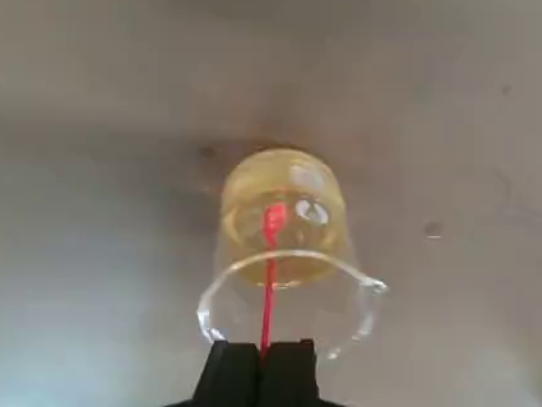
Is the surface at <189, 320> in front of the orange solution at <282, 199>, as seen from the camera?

No.

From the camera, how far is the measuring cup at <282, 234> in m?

0.221

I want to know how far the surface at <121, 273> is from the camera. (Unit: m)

0.335

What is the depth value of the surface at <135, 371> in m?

0.399

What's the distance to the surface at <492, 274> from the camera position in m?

0.334

